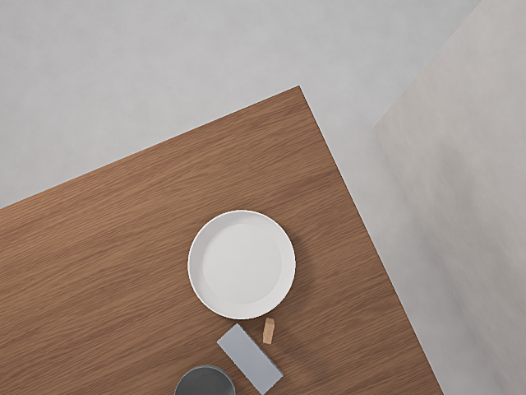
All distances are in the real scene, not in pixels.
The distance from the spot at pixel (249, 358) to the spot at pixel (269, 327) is 7 cm.
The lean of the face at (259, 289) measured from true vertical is 90 deg.
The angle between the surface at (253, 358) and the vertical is 90 deg.
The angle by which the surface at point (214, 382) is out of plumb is 90 deg.
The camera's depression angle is 82 deg.
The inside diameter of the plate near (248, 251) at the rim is 15 cm.
